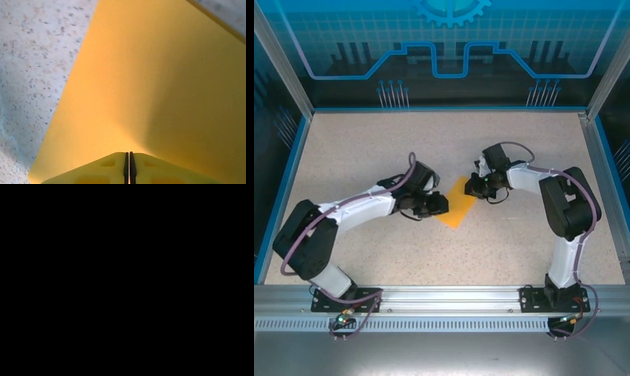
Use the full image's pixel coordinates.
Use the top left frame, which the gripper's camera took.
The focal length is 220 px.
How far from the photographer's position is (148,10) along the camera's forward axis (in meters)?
0.08

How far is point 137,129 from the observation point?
0.339 feet

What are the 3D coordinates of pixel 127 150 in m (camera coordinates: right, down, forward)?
(0.002, 0.030, 0.112)

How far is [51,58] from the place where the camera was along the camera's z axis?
130mm

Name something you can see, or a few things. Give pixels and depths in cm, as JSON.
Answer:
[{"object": "paper", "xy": [181, 91], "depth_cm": 8.3}]

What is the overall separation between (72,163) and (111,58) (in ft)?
0.27

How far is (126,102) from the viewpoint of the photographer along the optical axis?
0.10 metres

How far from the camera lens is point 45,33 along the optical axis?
127 millimetres

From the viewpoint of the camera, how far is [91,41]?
10.5 centimetres

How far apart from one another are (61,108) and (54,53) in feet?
0.11

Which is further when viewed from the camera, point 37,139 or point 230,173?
point 37,139

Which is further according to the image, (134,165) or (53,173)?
(53,173)

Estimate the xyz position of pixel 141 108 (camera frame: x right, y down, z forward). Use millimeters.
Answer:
(8, 7, 98)

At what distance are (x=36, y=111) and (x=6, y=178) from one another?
131 mm

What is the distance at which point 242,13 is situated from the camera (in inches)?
2.52

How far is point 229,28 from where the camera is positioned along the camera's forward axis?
0.07 m

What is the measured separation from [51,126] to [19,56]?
2.14 inches

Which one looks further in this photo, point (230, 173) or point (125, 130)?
point (125, 130)
